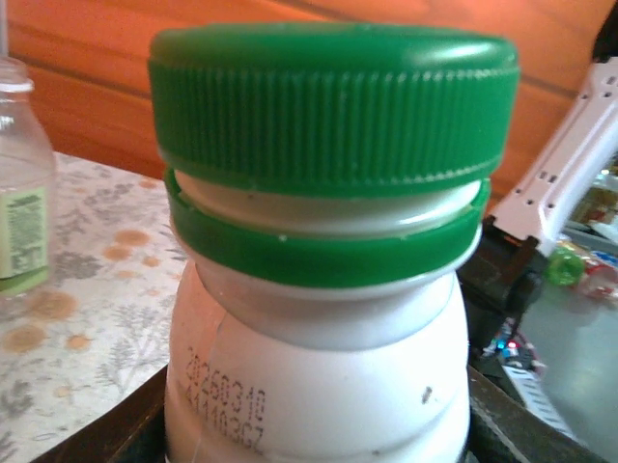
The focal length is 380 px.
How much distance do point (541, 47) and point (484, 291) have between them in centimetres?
46.3

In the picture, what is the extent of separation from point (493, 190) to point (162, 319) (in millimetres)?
626

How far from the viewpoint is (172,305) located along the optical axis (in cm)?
37.9

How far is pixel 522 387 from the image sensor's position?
417 millimetres

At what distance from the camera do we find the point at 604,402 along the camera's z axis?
43.8cm

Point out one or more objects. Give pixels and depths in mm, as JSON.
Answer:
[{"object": "dark green cap", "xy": [333, 101], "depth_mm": 42}, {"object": "bottle", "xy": [319, 386], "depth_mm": 55}, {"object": "pale green label", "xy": [19, 193], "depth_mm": 266}]

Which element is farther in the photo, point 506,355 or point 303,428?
point 506,355

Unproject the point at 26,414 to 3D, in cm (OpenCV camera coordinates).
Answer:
(-18.7, 12.2, 24.7)

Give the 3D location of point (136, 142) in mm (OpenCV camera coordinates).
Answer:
(-307, -157, 666)

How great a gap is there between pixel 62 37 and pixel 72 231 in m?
0.373

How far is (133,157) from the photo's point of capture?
2.220 ft

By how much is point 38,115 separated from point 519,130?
33.37 inches

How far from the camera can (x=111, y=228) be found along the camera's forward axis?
0.472 meters

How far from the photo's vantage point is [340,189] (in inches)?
1.84

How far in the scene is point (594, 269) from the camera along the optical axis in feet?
2.297

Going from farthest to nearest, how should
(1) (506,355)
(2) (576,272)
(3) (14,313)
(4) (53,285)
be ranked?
(2) (576,272), (1) (506,355), (4) (53,285), (3) (14,313)

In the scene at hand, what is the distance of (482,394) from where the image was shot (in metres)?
0.065

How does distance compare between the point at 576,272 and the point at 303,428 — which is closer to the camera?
the point at 303,428
